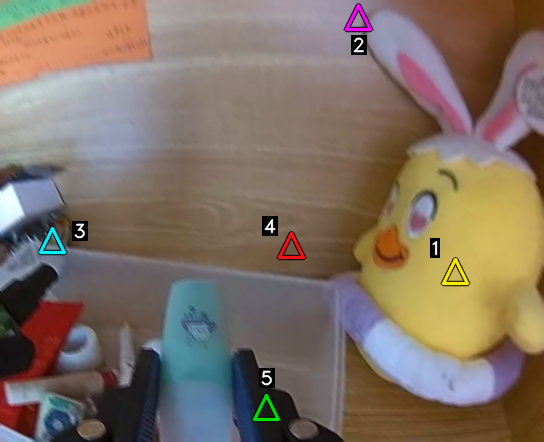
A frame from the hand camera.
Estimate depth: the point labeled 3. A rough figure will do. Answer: 29 cm
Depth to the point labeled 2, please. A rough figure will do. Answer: 25 cm
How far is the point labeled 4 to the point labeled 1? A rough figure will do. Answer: 19 cm
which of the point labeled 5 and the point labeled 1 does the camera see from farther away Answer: the point labeled 1
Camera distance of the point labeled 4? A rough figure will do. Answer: 35 cm
